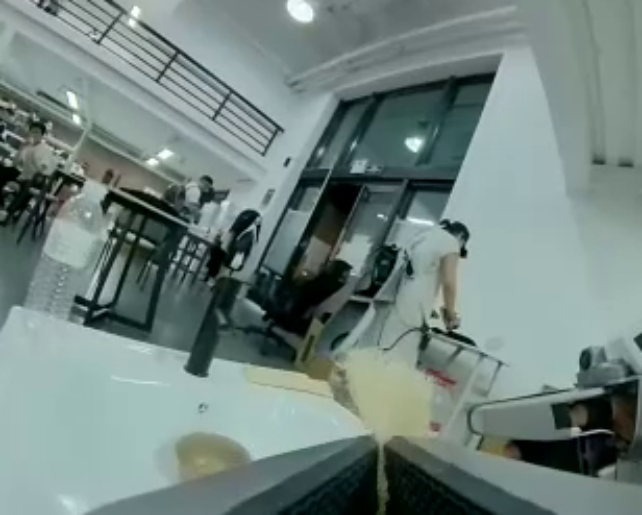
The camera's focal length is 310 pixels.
For the point at (390,26) versus the point at (553,44), closer to the camera is the point at (553,44).
For the point at (392,92) versus the point at (430,261), closer to the camera is the point at (430,261).
For the point at (605,103) versus the point at (436,76), closer to the camera is the point at (605,103).
Measured from the camera, the point at (307,7) is 474 cm away.
The point at (307,7) and the point at (436,76) sit about 254 cm from each other.
The segment joining the point at (430,261) and the point at (392,92) has a length of 452 cm.
The Euclidean distance from the point at (553,44) to the point at (390,26) measures 454 cm.
